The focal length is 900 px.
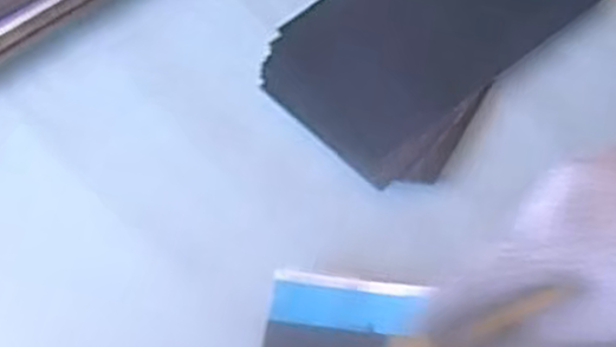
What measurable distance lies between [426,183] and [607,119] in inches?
4.45

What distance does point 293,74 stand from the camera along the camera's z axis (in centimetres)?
51.2

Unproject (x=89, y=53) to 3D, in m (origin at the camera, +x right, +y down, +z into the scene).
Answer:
(-0.123, -0.070, 0.537)

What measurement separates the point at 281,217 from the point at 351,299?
6.1cm

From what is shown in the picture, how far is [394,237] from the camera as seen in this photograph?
474mm

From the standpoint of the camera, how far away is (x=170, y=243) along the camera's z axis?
19.90 inches

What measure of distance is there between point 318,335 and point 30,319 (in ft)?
0.51

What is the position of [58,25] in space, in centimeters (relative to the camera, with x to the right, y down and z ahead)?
(-14.1, -8.6, 54.1)

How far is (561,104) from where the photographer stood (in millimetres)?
497

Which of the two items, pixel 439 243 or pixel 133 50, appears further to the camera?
pixel 133 50

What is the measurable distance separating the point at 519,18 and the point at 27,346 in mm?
318

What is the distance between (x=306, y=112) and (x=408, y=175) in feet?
0.22

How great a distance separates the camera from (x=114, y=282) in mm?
506

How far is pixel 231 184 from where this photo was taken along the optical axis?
0.51 metres

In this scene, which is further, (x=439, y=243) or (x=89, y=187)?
(x=89, y=187)

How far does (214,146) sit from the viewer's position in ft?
1.70

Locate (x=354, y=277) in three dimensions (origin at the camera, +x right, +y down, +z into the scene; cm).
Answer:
(2.4, 5.3, 46.9)

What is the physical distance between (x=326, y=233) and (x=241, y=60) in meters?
0.12

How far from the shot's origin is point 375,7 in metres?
0.52

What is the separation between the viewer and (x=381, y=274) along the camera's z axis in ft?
1.53
